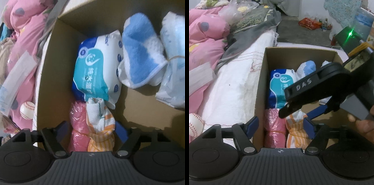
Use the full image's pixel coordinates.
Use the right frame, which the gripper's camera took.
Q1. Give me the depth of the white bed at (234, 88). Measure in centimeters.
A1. 23.3 cm from the camera.

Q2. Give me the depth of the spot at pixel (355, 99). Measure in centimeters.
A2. 11.3 cm from the camera.

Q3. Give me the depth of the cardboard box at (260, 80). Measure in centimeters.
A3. 20.9 cm from the camera.

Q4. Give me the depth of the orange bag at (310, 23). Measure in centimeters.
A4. 165.3 cm from the camera.

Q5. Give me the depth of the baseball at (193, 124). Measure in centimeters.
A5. 16.6 cm from the camera.

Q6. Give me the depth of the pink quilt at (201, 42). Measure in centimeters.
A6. 34.1 cm from the camera.

